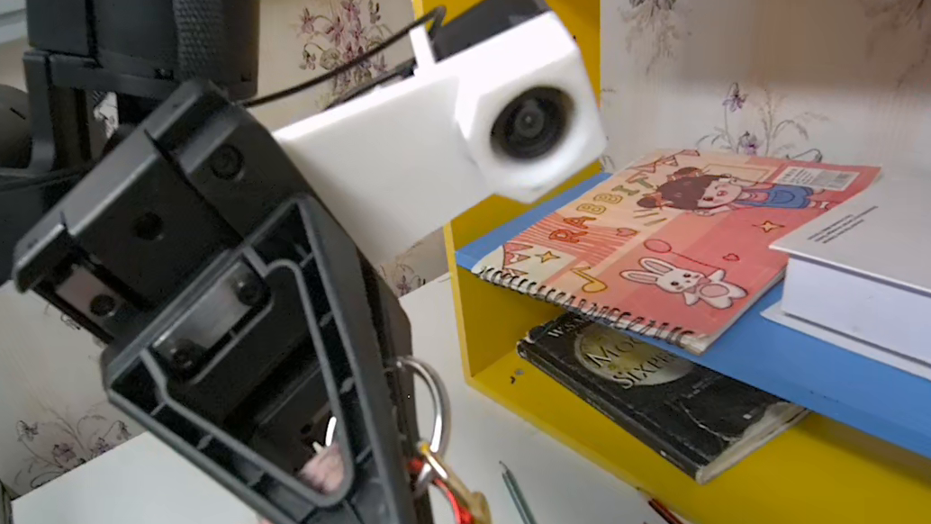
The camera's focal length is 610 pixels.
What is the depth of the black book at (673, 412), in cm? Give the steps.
Real size ≈ 21.7 cm
Edges: (517, 346), (758, 448)
Size in the image = √((758 - 517)² + (448 - 346)²) = 262 px
Depth = focal length · real size / size in the image = 610 · 21.7 / 262 = 50.5 cm
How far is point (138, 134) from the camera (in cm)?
14.0
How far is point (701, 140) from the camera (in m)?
0.639
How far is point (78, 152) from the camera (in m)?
0.209
